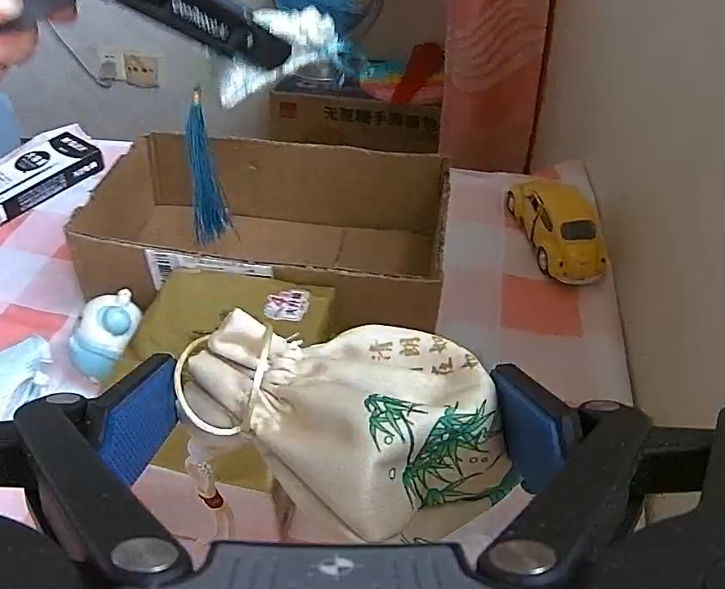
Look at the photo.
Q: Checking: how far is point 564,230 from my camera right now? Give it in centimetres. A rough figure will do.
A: 43
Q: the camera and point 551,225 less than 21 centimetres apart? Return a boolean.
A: false
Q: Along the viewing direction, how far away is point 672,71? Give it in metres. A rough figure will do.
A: 0.34
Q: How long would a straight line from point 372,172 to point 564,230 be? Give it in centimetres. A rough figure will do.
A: 14
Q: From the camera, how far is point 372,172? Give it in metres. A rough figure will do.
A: 0.45
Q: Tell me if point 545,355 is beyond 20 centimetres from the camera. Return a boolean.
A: true
